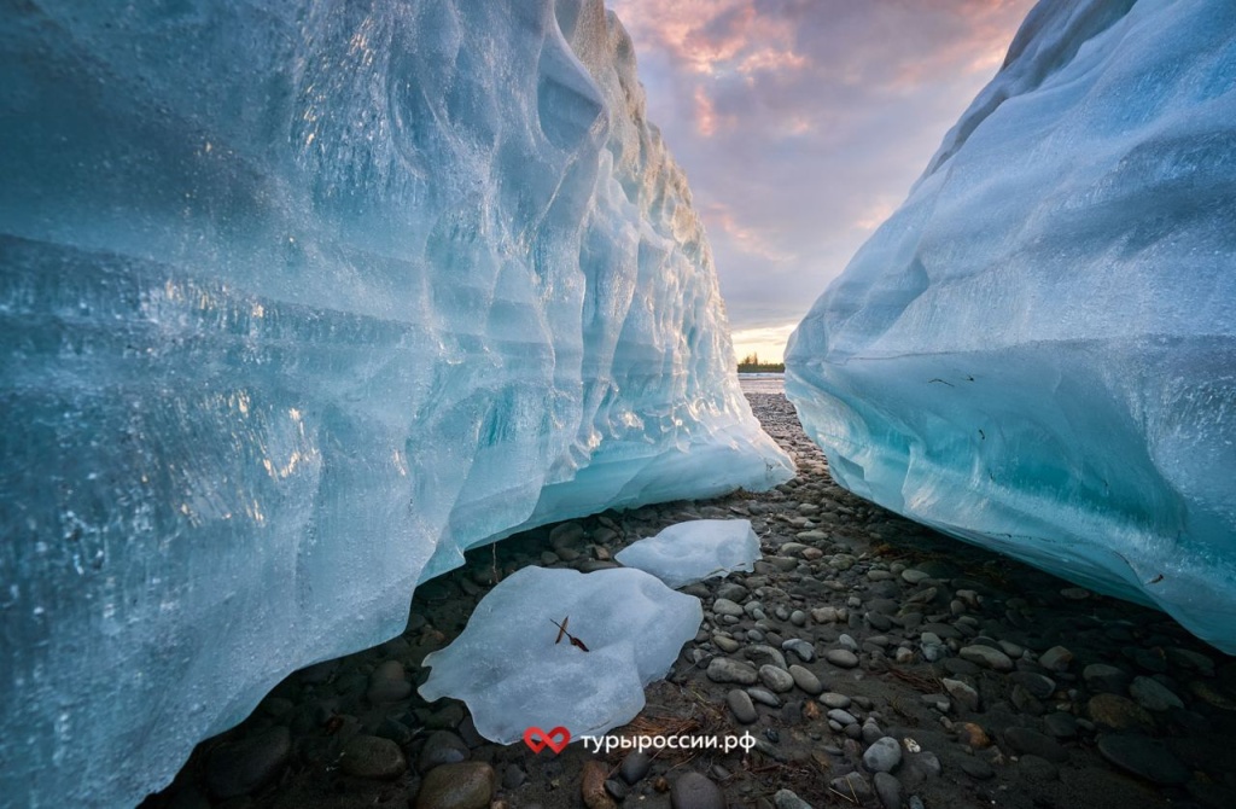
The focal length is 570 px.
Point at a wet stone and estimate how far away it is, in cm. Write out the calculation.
Position in the image: (1143, 758)
Edge pixels: (1099, 740), (1188, 777)
Span in pixels = sqrt((1188 - 1099)^2 + (777 - 740)^2) = 96 px
True span ≈ 13.7 cm
Depth = focal length * true span / span in pixels = 570 * 13.7 / 96 = 81.3 cm
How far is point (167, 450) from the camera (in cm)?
57.3
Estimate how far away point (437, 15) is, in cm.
91.1
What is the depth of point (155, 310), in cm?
57.5
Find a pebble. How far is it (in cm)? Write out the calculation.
Position in the image: (248, 762)
Edge pixels: (207, 786), (291, 738)
Span in pixels = sqrt((291 - 207)^2 + (786 - 738)^2) = 97 px
True span ≈ 13.2 cm
Depth = focal length * true span / span in pixels = 570 * 13.2 / 97 = 77.6 cm
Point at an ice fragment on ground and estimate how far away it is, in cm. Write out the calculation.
Position in the image: (563, 670)
Edge pixels: (421, 693), (701, 611)
Span in pixels = sqrt((701 - 421)^2 + (693 - 611)^2) = 292 px
True span ≈ 50.3 cm
Depth = focal length * true span / span in pixels = 570 * 50.3 / 292 = 98.2 cm
